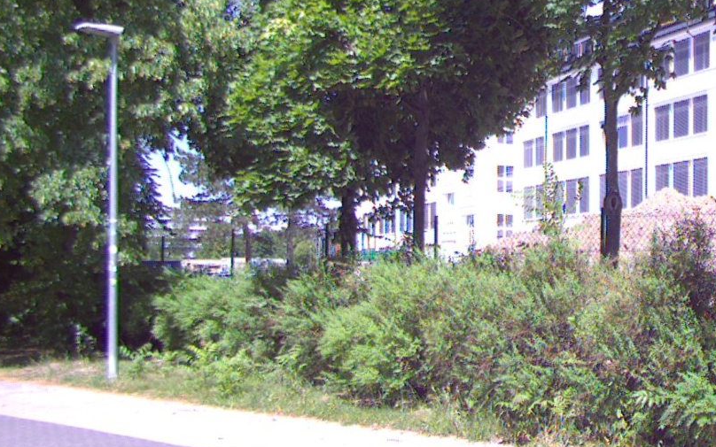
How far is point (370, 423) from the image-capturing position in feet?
27.6

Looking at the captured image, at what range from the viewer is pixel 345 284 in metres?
11.2

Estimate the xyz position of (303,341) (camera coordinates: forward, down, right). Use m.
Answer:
(11.06, 1.40, -0.64)

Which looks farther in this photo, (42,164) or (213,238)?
(213,238)

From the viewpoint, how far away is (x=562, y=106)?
67900 millimetres

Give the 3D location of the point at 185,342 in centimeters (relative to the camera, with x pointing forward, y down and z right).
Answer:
(1379, 173, -251)

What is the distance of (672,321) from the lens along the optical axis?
22.8ft

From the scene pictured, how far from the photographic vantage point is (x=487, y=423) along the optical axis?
26.1ft

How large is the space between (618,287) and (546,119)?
213ft

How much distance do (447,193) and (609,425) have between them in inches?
2870

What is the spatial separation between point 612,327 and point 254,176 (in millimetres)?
5813

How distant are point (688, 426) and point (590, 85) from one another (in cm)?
427

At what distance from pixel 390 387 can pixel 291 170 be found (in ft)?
10.1

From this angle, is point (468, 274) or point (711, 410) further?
point (468, 274)

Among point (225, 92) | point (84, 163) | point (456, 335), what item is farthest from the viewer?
point (84, 163)

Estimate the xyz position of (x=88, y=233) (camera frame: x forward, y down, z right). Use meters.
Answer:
(14.69, 0.18, -4.08)

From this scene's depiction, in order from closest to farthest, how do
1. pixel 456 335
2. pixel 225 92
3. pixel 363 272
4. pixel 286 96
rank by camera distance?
pixel 456 335, pixel 363 272, pixel 286 96, pixel 225 92

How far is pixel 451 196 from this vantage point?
78.6 m

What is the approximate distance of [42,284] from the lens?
16685mm

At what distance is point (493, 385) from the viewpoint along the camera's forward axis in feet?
26.6

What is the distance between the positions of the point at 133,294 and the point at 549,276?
890cm

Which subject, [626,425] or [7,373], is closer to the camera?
[626,425]

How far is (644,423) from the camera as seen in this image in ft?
24.7
